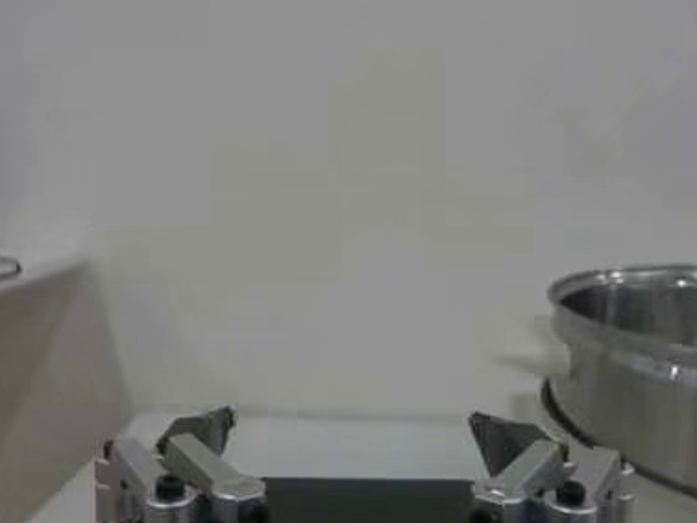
1. Is the spot at (439,50) out past 20 inches from the camera? True or false?
True.
2. So how far is the spot at (644,361) from the spot at (213,252) in inches?
Approx. 19.8 inches.
3. Is the separation between the spot at (213,252) and the camera under 40 inches? True or false?
True.
4. Find the depth of the spot at (209,95). Report lengths in inches.
Approx. 26.8 inches.
5. How far are the spot at (209,95) and the spot at (82,169) from each other in inches?
Approx. 7.1 inches.
6. Which is closer: the spot at (644,361), the spot at (239,257)?
The spot at (644,361).
